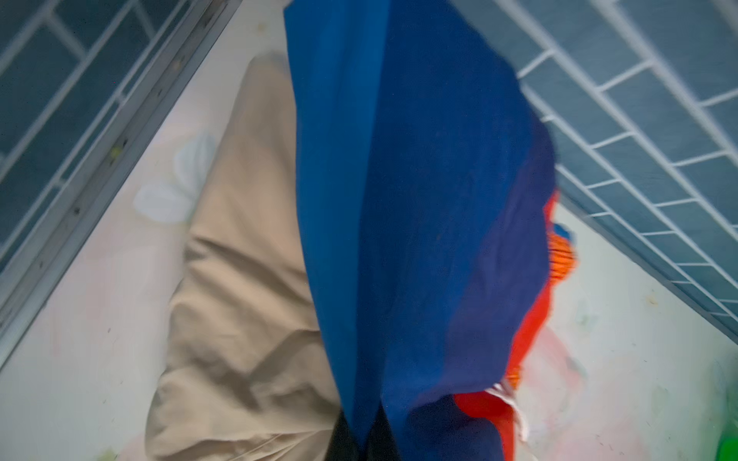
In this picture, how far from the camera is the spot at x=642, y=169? Around 28.8 centimeters.
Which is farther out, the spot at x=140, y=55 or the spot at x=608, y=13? The spot at x=140, y=55.
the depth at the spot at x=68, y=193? Around 23.8 centimeters.
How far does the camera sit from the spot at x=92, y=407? Around 19.6 centimeters.
